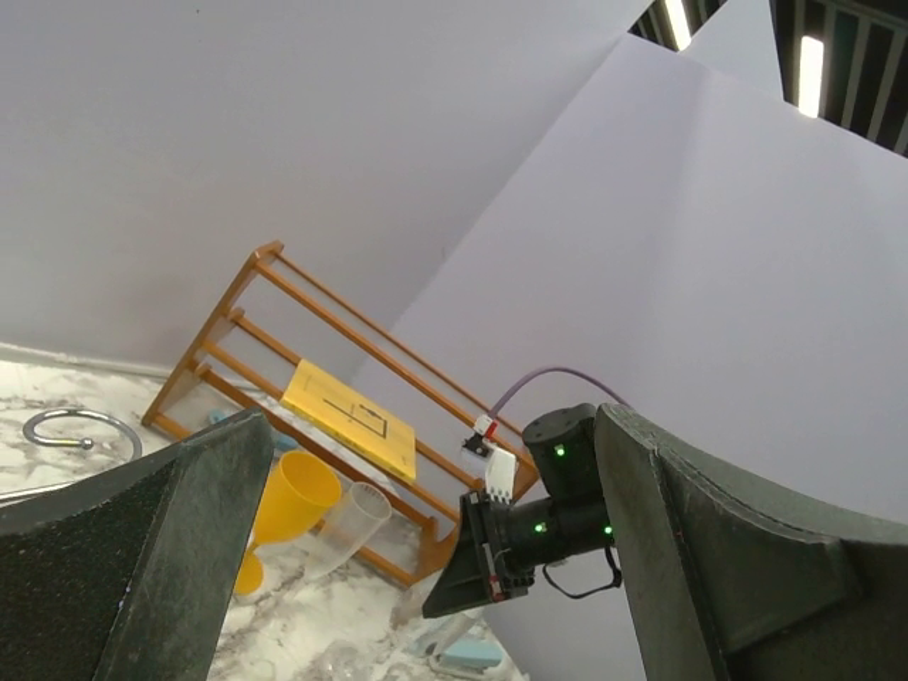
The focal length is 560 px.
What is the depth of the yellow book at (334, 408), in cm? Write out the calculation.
True span ≈ 21.2 cm
Endpoints: (291, 380), (414, 459)
Span in the image = √((414 − 291)² + (459 − 380)²) = 146 px
Distance = focal length × true span ÷ span in the image = 560 × 21.2 ÷ 146 = 81.3 cm
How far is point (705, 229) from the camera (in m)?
0.876
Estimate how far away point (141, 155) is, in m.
0.677
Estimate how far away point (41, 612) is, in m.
0.067
